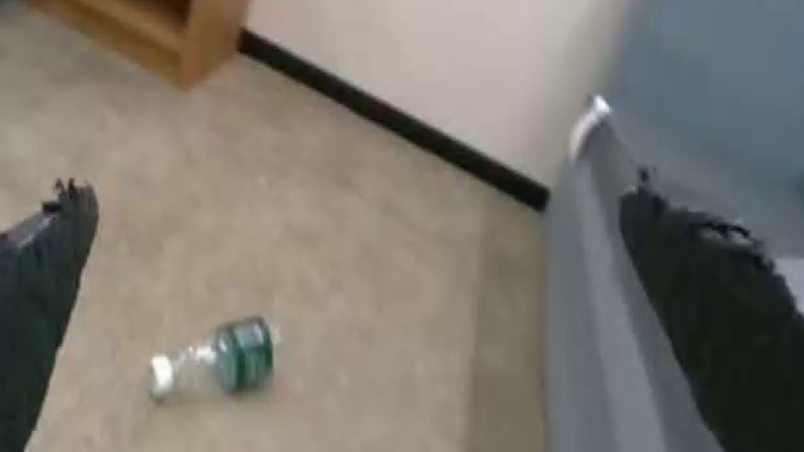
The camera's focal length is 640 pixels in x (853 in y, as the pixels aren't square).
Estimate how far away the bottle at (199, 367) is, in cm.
75.1
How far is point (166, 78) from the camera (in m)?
1.39
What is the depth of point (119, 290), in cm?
86.2
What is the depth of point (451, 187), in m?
1.48
